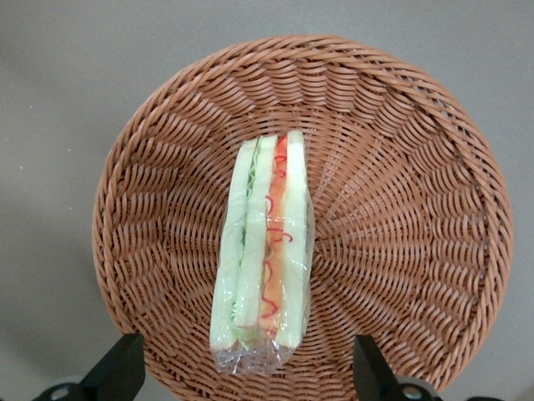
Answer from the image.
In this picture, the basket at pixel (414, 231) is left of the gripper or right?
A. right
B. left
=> A
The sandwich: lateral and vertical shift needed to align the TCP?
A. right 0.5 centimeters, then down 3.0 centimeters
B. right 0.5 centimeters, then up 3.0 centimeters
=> B
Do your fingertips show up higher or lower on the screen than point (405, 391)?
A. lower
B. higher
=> B
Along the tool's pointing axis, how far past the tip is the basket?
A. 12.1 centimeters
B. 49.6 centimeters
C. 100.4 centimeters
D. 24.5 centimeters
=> A
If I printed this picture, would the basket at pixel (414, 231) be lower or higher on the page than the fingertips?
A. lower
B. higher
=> B
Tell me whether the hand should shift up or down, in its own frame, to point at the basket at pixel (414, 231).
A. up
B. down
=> A
